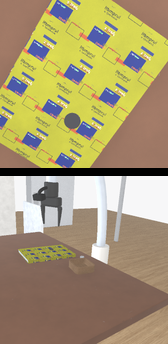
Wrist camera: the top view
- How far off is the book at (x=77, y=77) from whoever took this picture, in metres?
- approximately 0.230 metres
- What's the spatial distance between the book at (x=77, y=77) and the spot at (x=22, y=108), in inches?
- approximately 3.2 inches
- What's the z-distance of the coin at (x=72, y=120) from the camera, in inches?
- approximately 9.2 inches
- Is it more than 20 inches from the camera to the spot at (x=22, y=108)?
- no
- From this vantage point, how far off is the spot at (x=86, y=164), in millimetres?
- approximately 239 millimetres
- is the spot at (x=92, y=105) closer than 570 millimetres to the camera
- yes
